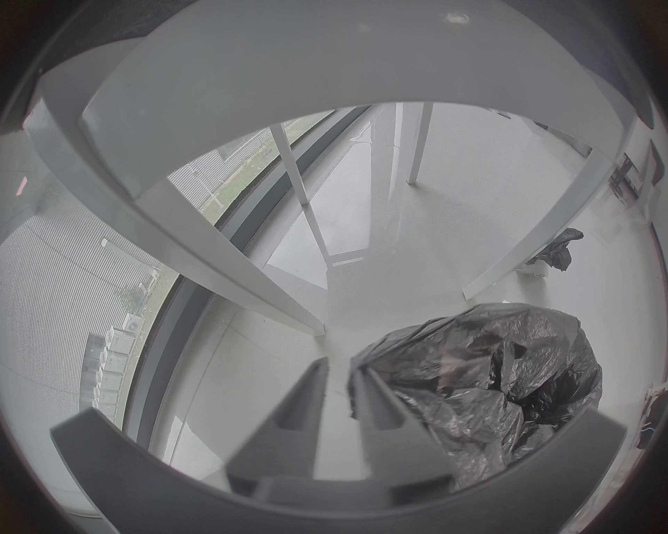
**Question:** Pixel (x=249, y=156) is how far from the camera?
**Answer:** 458 mm

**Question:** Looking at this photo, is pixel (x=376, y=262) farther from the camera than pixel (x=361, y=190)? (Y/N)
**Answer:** N

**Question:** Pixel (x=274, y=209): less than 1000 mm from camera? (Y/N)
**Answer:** Y

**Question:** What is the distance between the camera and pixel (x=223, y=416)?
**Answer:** 289 mm

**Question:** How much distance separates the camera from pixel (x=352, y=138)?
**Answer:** 658 mm

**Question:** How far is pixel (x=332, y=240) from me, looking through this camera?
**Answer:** 444 mm

